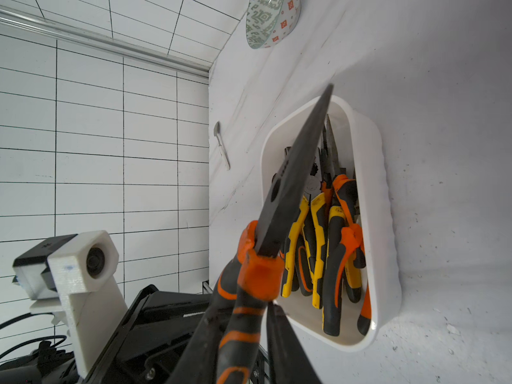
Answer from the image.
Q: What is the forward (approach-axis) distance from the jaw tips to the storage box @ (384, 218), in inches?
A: 4.7
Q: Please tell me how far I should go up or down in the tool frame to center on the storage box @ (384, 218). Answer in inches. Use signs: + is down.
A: 1.1
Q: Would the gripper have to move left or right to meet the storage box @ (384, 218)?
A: right
